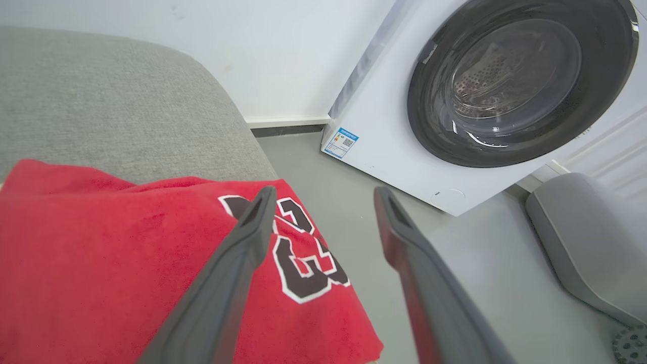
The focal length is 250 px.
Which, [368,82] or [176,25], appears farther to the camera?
[368,82]

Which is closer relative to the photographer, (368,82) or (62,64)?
(62,64)

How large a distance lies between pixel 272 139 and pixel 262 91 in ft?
0.544

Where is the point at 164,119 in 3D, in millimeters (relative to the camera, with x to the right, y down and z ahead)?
(-142, -53, 219)

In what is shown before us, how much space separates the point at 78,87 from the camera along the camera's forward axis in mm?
195

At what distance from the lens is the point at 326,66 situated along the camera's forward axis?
0.656 meters

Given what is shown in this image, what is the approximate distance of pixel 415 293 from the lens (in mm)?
66

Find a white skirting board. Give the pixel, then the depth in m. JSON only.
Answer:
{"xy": [286, 123], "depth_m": 0.727}

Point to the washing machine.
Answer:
(404, 167)

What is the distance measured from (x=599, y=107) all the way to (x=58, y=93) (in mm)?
886

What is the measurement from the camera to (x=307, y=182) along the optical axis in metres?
0.695

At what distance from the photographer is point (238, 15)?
44.5cm

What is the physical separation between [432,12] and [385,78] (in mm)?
155

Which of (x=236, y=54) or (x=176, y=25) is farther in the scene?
(x=236, y=54)

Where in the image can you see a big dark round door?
[510,76]

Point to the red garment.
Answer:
(101, 253)

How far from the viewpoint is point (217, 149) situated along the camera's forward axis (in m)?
0.231

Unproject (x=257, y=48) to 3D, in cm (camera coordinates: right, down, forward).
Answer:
(-13.7, -27.1, 51.3)

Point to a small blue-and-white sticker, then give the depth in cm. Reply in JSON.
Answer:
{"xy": [340, 142], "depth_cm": 75.2}

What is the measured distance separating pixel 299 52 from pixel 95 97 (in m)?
0.462

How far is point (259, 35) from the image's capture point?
49.4 cm

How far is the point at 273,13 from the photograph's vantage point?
47.8cm
